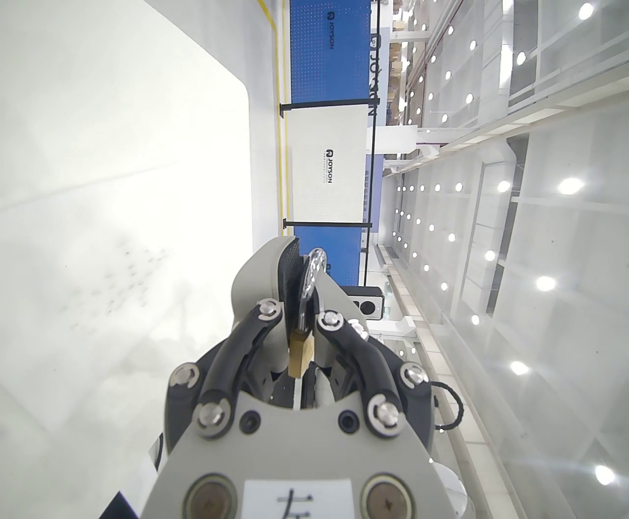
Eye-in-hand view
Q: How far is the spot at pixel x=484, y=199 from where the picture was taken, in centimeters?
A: 903.3 centimeters
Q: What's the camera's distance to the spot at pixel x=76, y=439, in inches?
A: 8.7 inches
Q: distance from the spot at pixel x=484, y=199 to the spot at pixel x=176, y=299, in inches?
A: 456.4 inches
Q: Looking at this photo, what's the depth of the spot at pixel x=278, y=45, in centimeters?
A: 250.3 centimeters
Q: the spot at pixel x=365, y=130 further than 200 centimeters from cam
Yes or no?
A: yes
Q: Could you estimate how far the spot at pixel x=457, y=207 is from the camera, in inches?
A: 393.3 inches
